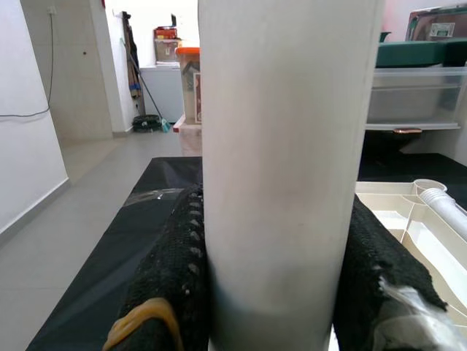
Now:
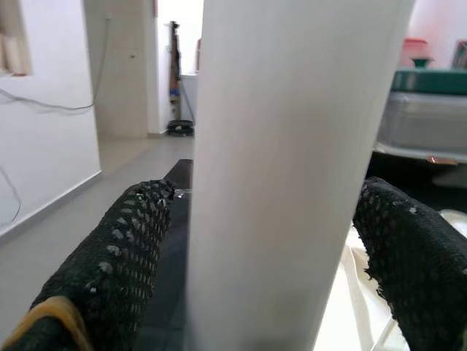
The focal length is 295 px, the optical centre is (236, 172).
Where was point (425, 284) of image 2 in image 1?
on the gripper
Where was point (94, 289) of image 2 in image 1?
on the gripper
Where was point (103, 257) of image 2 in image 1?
on the gripper
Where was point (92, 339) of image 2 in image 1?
on the gripper
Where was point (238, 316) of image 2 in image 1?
out of view
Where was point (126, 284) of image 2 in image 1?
on the gripper
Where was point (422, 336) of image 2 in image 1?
on the gripper
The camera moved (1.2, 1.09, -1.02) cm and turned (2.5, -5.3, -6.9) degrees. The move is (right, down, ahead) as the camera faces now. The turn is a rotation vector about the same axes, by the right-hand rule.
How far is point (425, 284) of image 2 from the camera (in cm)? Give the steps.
In image 1: it moves with the camera, so can't triangulate
Depth ≈ 6.3 cm
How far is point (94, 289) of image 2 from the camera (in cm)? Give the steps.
In image 1: it moves with the camera, so can't triangulate
Depth ≈ 5.6 cm
